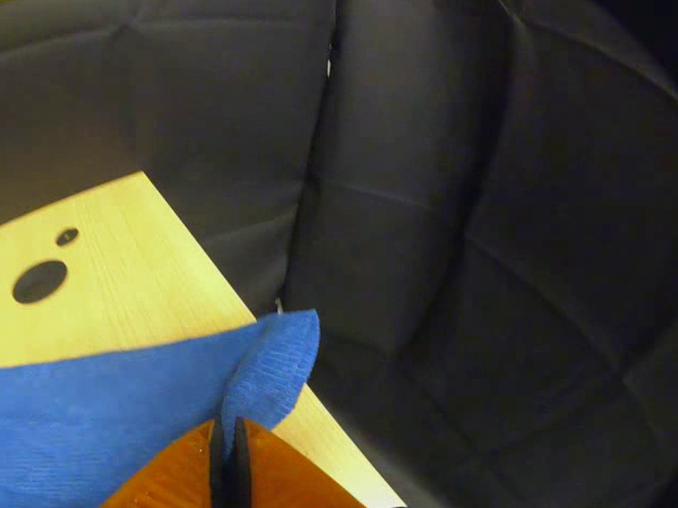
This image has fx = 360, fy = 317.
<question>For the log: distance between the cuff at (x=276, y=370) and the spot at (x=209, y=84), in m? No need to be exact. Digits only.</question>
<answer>0.35</answer>
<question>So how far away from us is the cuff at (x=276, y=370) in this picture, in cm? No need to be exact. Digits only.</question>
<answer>15</answer>
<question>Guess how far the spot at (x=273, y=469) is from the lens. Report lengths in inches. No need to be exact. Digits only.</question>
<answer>4</answer>
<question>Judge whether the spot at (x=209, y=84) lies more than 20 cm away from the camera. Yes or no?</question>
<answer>Yes.</answer>
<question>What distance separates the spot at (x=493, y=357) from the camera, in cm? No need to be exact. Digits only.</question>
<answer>50</answer>
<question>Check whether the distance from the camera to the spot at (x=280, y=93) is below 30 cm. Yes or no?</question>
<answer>No.</answer>
